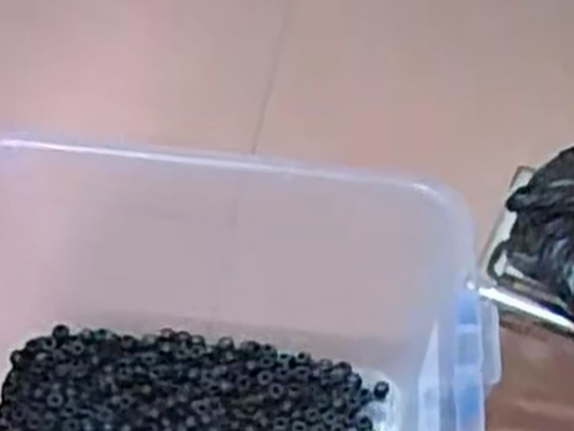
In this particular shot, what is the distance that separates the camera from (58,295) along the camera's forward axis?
4.683 ft

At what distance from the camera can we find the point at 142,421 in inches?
37.16

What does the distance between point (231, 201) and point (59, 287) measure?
0.361m

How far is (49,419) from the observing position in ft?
3.151

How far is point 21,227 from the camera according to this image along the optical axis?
4.561 feet

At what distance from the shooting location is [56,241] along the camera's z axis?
1.392 metres

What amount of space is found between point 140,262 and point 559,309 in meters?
0.667

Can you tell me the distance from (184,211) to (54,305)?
0.310 meters

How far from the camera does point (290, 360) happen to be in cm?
100.9

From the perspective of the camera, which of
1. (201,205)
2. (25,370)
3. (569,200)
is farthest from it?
(201,205)

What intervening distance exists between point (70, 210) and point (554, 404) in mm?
692

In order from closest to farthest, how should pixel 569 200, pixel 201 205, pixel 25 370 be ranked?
pixel 569 200 → pixel 25 370 → pixel 201 205

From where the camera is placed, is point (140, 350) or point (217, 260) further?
point (217, 260)

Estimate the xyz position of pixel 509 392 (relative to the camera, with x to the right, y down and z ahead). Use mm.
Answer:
(257, 205, 1118)

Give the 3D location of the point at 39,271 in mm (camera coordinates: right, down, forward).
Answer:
(-351, 80, 1416)

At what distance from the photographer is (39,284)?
1.423 metres

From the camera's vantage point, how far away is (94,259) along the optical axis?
4.570 ft

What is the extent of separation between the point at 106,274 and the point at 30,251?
110 mm

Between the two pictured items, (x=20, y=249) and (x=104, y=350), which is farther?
(x=20, y=249)

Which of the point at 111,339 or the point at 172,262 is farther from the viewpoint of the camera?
the point at 172,262

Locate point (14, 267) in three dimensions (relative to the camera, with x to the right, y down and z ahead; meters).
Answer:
(-0.386, 0.074, 1.415)

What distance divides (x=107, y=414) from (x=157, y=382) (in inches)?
2.42

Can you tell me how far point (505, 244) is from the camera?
0.938 metres
